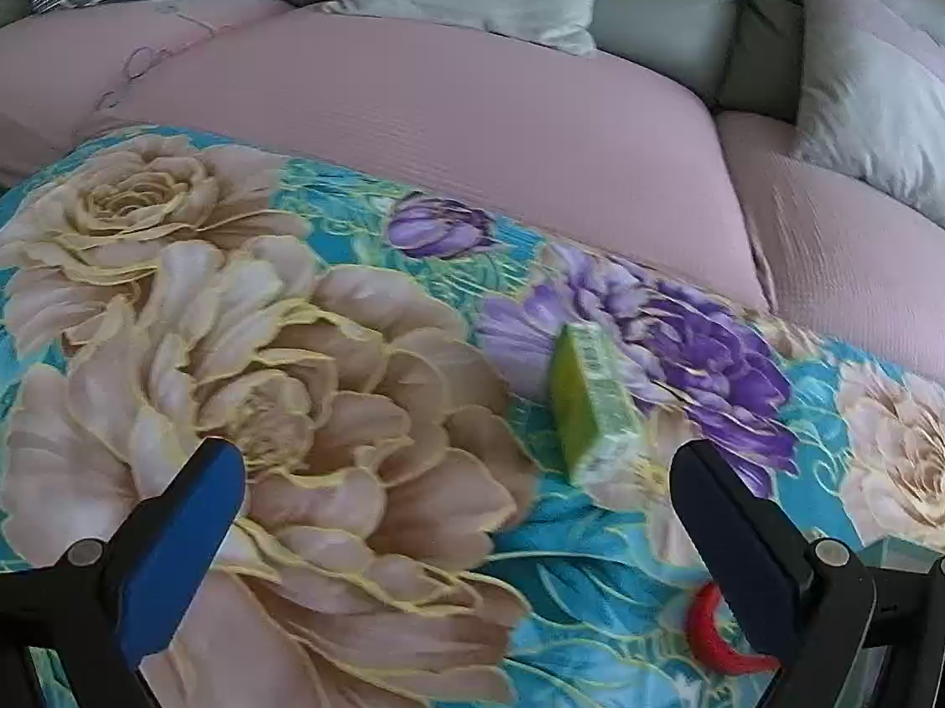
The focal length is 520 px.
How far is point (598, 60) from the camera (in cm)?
66.9
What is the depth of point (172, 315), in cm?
25.3
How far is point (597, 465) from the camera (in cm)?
21.1
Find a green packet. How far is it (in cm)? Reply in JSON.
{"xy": [593, 408], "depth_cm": 20.3}
